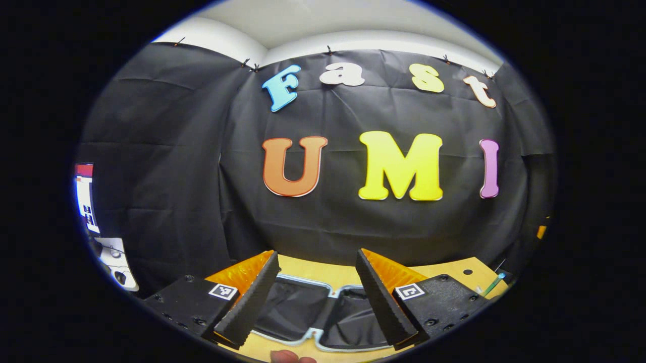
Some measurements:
Distance, the surface at (362,292) to the surface at (258,117)? [meters] Return JSON.
Answer:
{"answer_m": 0.95}
How far does the surface at (258,117) lie from the point of view of this shot? [meters] Return JSON.
Answer:
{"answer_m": 0.72}
I need to know: is the surface at (380,73) over 1 m from the camera? Return JSON.
Answer:
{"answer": false}
the depth at the surface at (362,292)? [meters] Return JSON.
Answer:
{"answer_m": 0.35}
